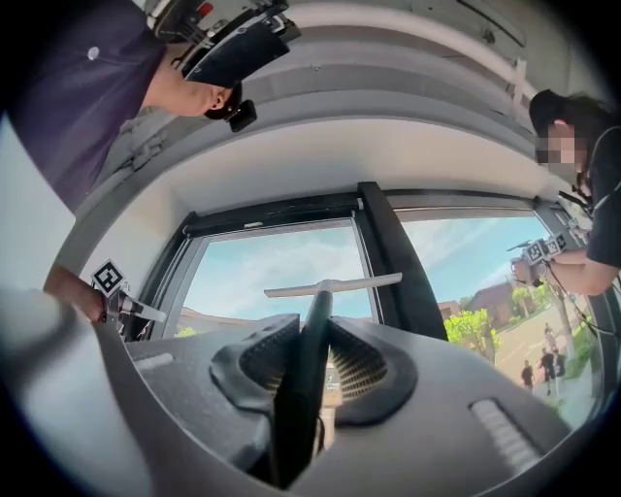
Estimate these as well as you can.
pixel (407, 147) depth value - 42.5 centimeters
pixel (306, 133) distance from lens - 41.2 centimeters
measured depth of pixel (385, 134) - 40.1 centimeters
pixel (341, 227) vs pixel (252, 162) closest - Pixel (252, 162)
